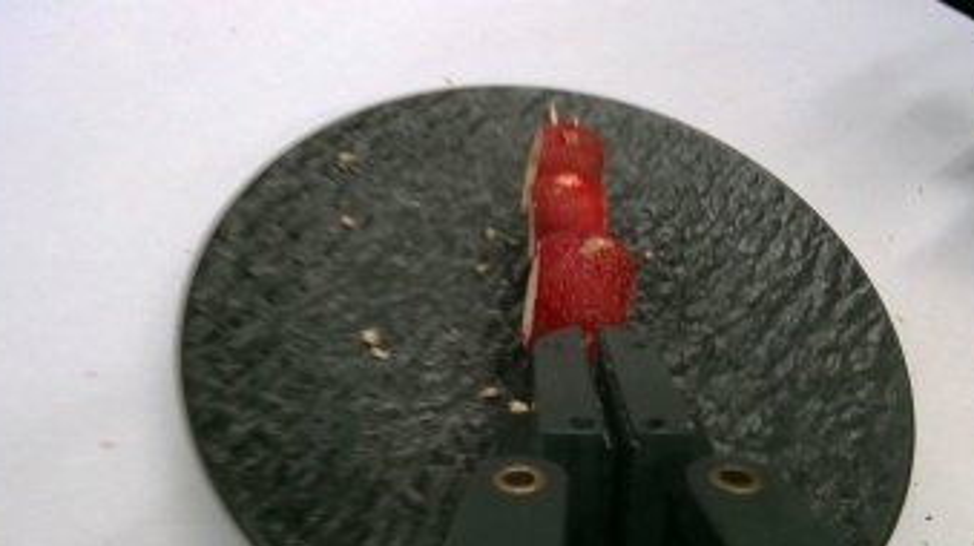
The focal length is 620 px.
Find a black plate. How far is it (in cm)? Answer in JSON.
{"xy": [343, 438], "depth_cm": 15.6}
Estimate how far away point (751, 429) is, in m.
0.18
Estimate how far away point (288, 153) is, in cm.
20.2
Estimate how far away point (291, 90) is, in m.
0.26
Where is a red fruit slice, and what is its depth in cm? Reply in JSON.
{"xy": [578, 283], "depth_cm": 15.8}
